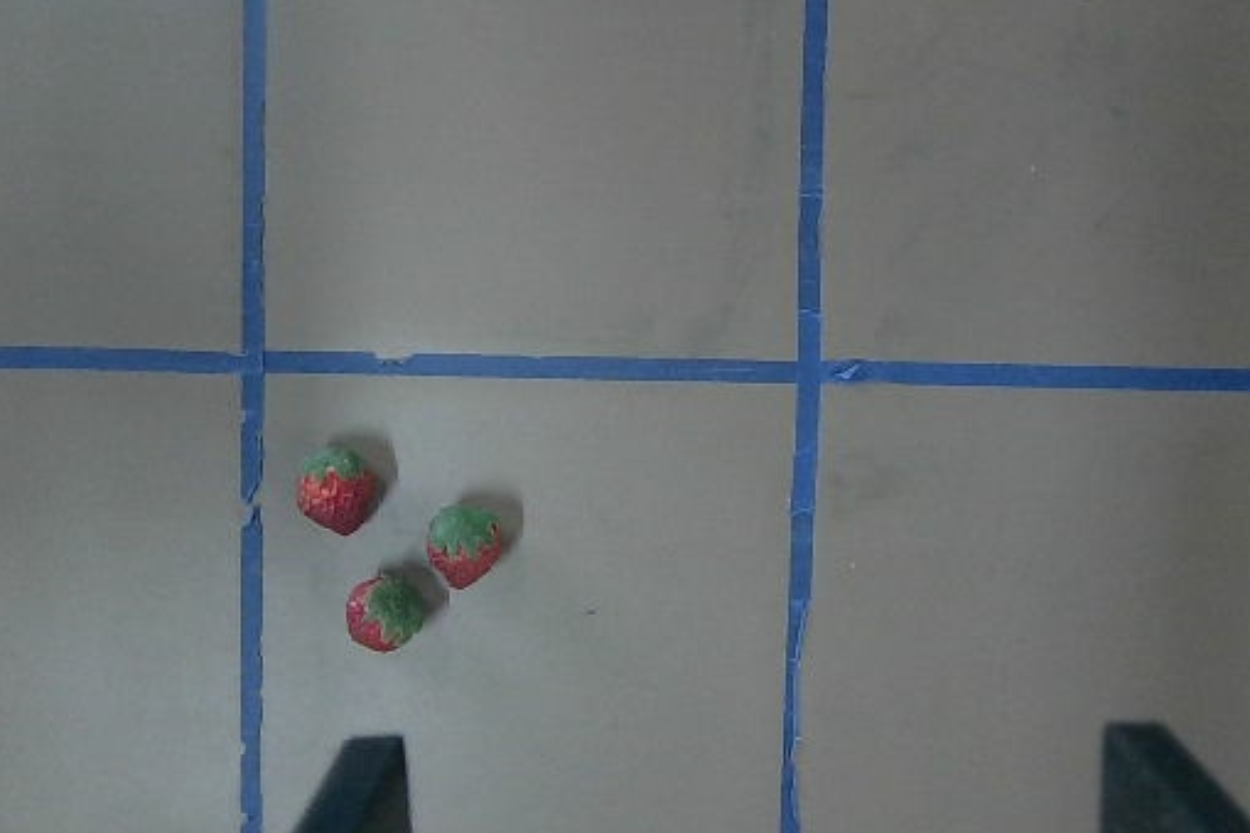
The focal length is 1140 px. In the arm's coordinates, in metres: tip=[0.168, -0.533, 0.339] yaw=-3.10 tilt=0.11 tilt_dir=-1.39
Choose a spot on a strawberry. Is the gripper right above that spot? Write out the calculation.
Strawberry: pixel (340, 487)
Spot straight below the gripper: (710, 479)
Offset right in the picture ~ -0.156 m
Offset up in the picture ~ 0.002 m
Picture right, in the arm's axes = (cos(yaw), sin(yaw)) = (cos(-3.10), sin(-3.10)) = (-0.999, -0.042)
Picture up, in the arm's axes = (-sin(yaw), cos(yaw)) = (0.042, -0.999)
Move = offset right * picture right + offset up * picture up = -0.156 * (-0.999, -0.042) + 0.002 * (0.042, -0.999) = (0.156, 0.005) m
New position = tip + move = (0.168, -0.533) + (0.156, 0.005) = (0.324, -0.528) m
Length of the move = sqrt(0.156**2 + 0.005**2) = 0.156 m
Lined up (within 0.02 m)? 0.156 >= 0.02, so no
